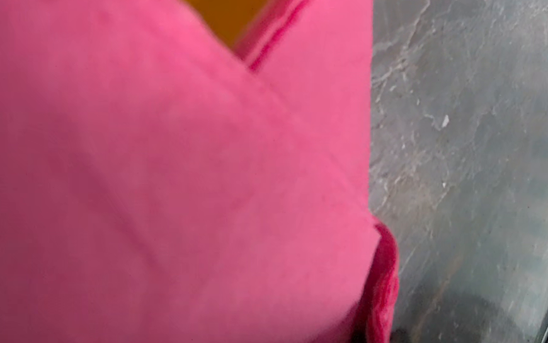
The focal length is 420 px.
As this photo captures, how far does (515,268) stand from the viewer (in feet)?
0.713

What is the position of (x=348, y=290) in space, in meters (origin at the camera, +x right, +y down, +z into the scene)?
(0.015, 0.021, 0.083)

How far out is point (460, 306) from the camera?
0.167 m

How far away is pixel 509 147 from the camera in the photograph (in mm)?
174

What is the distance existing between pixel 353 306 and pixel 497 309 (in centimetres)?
15.8

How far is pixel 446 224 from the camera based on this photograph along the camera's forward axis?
14.2 centimetres

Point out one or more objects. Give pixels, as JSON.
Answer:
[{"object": "paper napkin", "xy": [106, 169]}]

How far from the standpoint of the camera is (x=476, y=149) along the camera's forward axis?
149mm

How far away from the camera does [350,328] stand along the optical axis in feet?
0.283

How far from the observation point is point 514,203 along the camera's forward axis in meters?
0.194

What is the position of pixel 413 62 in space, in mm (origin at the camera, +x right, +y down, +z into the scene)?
(38, -28, 108)

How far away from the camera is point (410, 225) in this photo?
0.407ft
